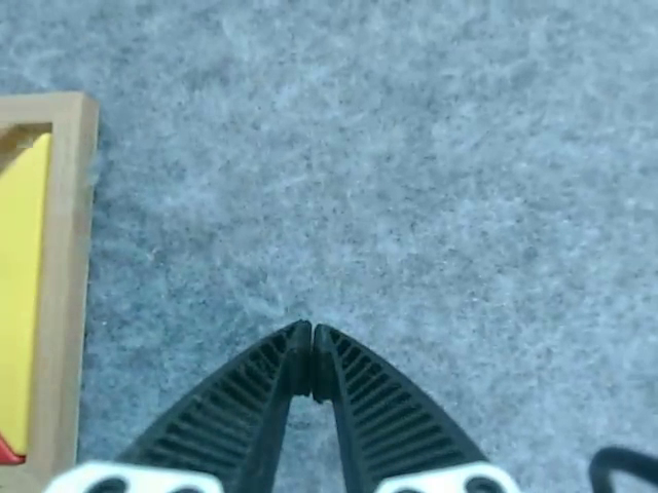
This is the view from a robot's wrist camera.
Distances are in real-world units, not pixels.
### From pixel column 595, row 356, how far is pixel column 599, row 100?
7.7 cm.

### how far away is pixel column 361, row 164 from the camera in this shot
14.4 cm.

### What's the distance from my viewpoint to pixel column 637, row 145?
13.8 cm.

